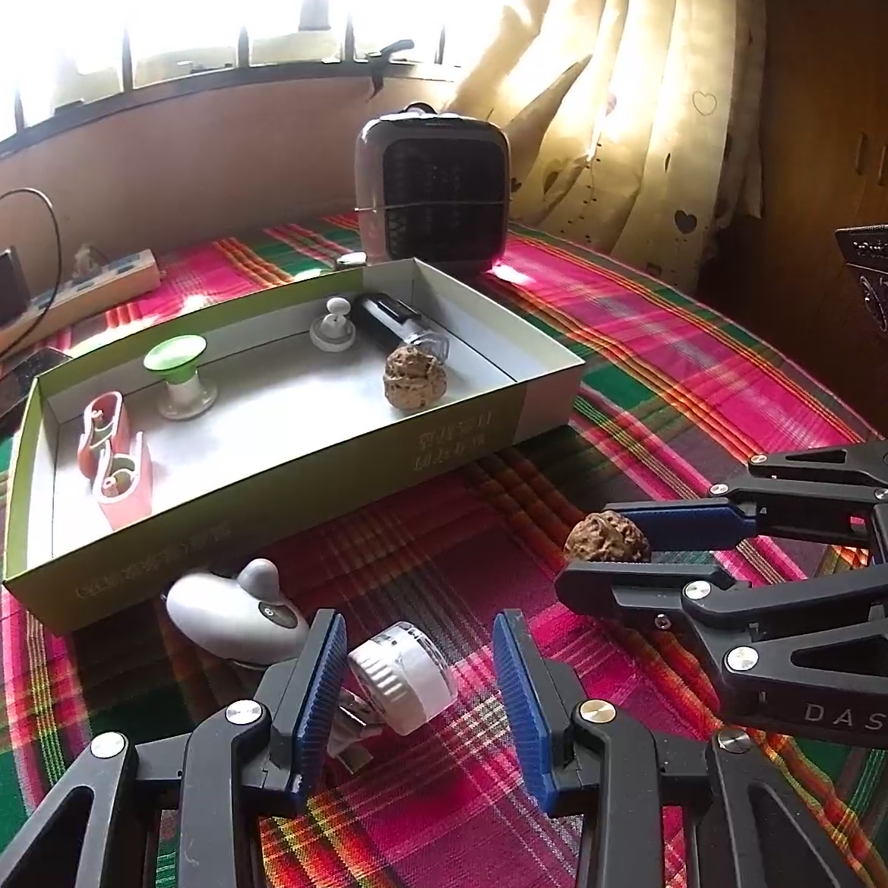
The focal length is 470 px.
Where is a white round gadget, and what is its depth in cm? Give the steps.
Location: (399, 668)
Endpoints: (369, 700), (441, 652)
Size in the image = √((441 − 369)² + (700 − 652)²) = 87 px
Physical size ≈ 2.2 cm
Depth = focal length × physical size ÷ size in the image = 470 × 2.2 ÷ 87 = 11.9 cm
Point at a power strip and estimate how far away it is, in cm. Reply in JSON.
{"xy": [128, 276], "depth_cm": 32.2}
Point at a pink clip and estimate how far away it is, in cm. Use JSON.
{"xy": [124, 475], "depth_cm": 16.8}
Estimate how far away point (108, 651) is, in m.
0.13
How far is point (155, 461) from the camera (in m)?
0.19
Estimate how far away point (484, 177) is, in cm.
28.0
